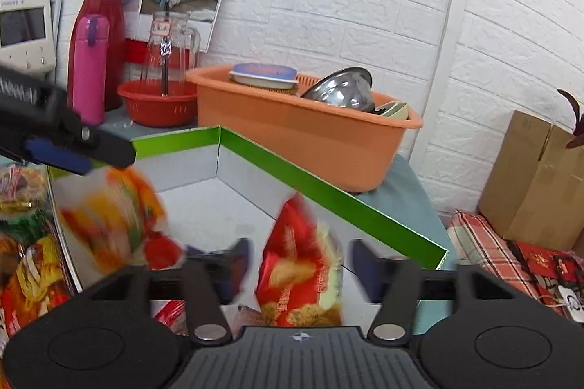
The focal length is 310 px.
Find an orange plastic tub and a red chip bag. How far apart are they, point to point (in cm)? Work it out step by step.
Orange plastic tub: at (349, 148), depth ≈ 36.2 cm
Red chip bag: at (299, 288), depth ≈ 10.6 cm
Offset in the image plane ≈ 9.0 cm
Depth offset = 36.2 − 10.6 = 25.6 cm
Total distance = √(offset in the image plane² + depth offset²) = √(9.0² + 25.6²) = 27.1 cm
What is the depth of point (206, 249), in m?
0.253
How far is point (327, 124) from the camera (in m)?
0.345
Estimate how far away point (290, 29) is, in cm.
55.3
